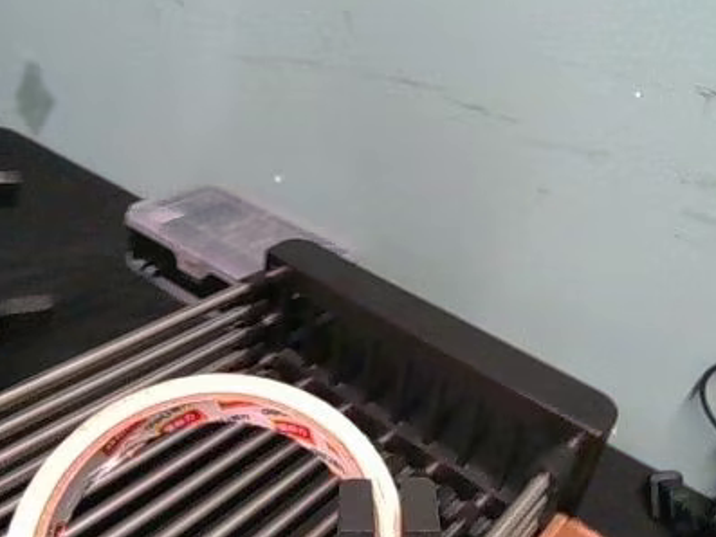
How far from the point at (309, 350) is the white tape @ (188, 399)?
9.5 inches.
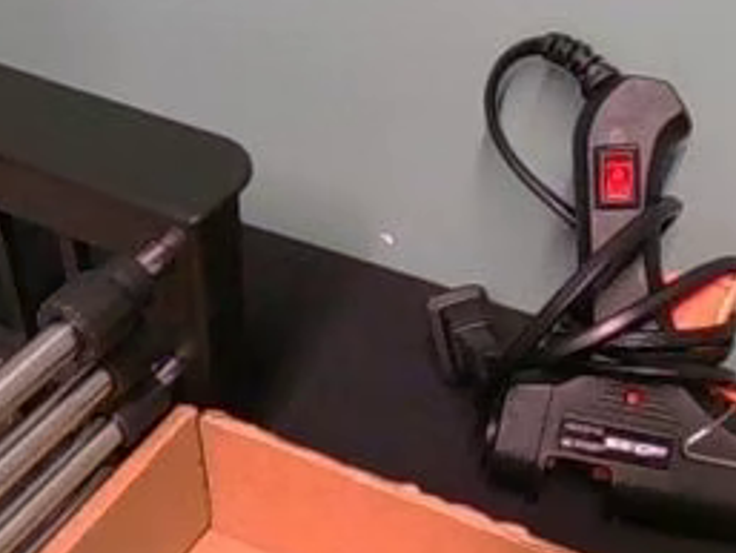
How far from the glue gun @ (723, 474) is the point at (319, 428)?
4.4 inches.
